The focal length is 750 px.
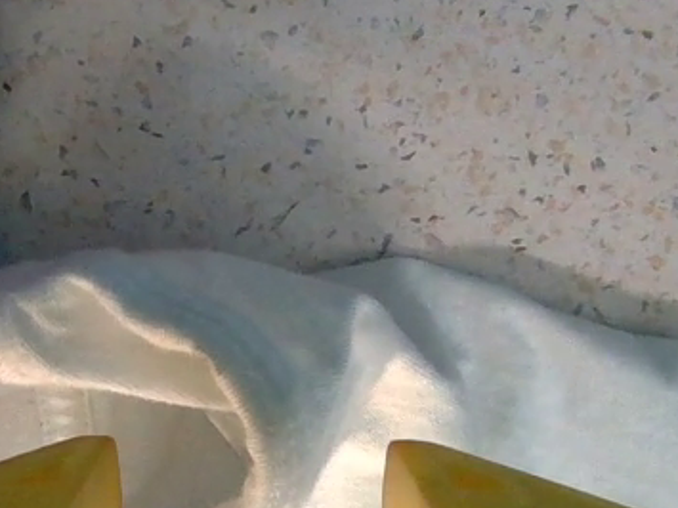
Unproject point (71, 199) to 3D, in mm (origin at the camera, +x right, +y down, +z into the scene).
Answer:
(-54, -11, 145)

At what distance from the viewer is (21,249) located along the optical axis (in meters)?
0.144

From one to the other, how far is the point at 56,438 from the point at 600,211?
0.428ft

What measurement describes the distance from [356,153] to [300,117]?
15 mm

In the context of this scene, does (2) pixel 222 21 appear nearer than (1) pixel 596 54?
Yes

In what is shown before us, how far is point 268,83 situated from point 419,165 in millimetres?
38

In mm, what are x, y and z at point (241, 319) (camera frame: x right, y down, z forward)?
(-18, 12, 135)

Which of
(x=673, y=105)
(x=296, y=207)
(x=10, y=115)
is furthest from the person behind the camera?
(x=673, y=105)

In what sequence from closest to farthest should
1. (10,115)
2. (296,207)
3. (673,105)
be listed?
1. (10,115)
2. (296,207)
3. (673,105)

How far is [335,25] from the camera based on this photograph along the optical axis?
15.4cm

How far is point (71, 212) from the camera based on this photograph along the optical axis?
0.146 metres

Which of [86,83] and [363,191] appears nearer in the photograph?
[86,83]

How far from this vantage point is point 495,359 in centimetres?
17.4

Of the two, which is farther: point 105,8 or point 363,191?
point 363,191

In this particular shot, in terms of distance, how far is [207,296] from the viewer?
0.442 feet

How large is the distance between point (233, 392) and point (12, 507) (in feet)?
0.186

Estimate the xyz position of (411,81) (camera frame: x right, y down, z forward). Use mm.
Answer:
(15, -37, 162)

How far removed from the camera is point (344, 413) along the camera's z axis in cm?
14.9

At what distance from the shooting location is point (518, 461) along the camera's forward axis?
7.06 inches

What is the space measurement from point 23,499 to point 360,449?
0.320ft

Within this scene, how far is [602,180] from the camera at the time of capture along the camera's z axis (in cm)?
17.9

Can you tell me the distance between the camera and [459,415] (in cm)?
16.7

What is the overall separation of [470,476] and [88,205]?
9.7cm
